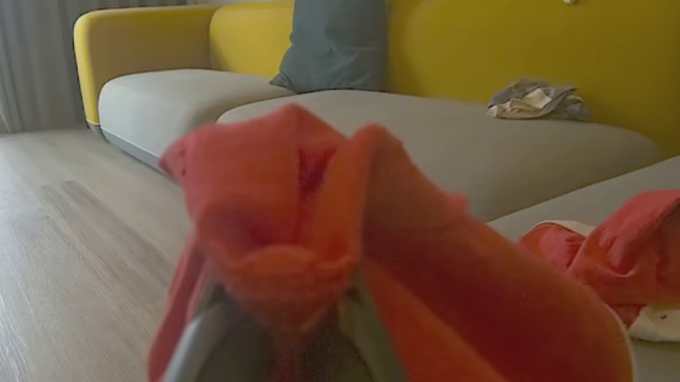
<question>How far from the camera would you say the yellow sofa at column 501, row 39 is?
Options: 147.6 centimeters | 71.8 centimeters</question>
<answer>147.6 centimeters</answer>
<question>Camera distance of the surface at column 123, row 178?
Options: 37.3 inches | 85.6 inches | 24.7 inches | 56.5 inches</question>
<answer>85.6 inches</answer>
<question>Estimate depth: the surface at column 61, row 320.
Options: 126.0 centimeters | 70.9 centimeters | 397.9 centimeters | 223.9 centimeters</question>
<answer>126.0 centimeters</answer>
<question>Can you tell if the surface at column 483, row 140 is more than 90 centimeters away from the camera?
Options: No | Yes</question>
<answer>Yes</answer>
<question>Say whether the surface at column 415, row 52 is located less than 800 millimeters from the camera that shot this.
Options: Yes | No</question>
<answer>No</answer>
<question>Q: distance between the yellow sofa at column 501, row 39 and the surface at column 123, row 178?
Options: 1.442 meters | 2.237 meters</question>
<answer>1.442 meters</answer>
